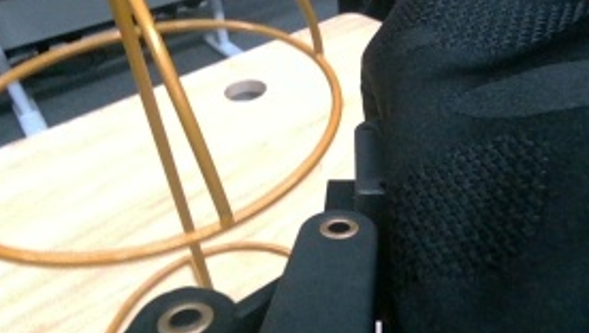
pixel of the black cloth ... [587, 148]
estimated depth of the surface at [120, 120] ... 0.54 meters
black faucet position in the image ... not visible
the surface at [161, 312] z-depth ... 0.06 meters
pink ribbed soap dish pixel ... no pink ribbed soap dish in this image
